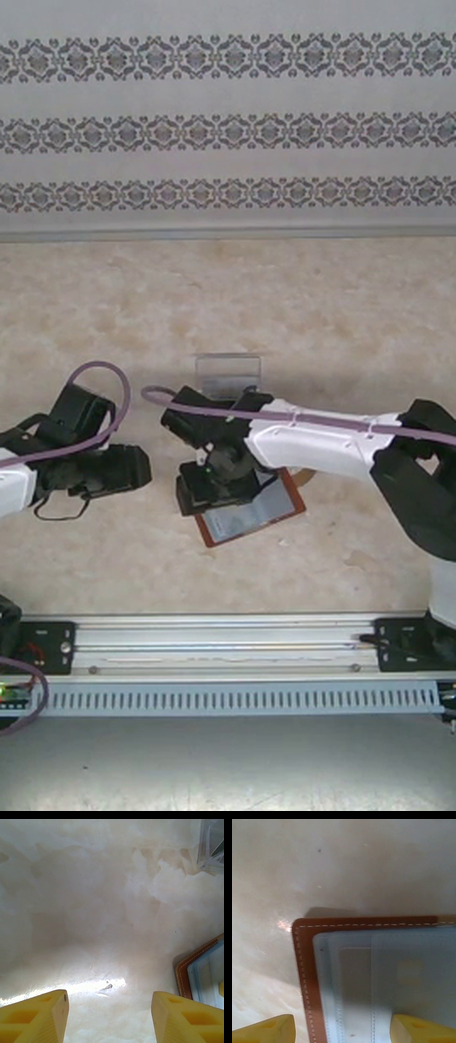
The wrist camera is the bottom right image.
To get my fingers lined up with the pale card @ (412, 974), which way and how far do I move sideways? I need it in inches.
1.1 in to the right
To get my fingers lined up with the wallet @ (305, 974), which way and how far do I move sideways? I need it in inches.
0.7 in to the left
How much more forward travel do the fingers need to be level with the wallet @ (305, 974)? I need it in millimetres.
13 mm
